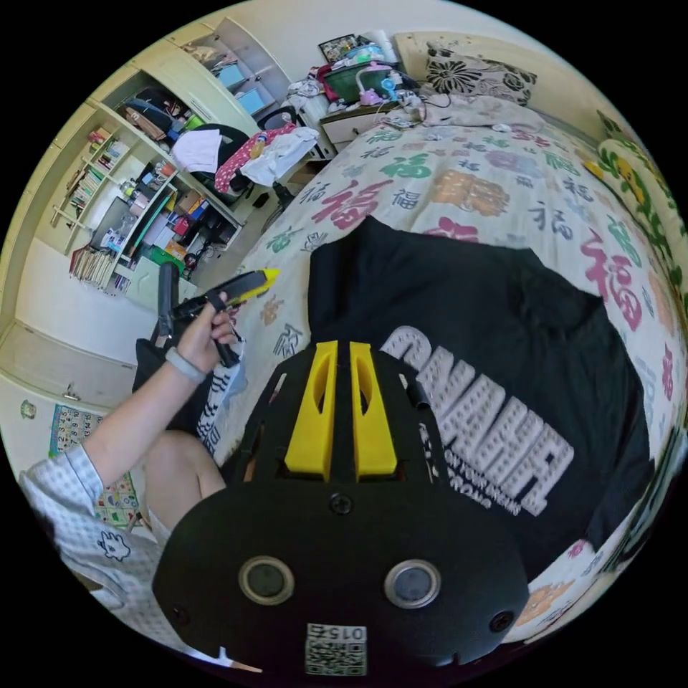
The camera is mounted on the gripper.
Would the spot at (390, 214) be more than 0.9 m from the camera in this shot? Yes or no?
No
Of the spot at (377, 451) and the spot at (221, 210), which lies nearer to the camera?
The spot at (377, 451)
So how far away from us is the spot at (193, 207) in this picture in metres?
1.346 m
Say the depth of the spot at (283, 428). [metres]
0.070 m
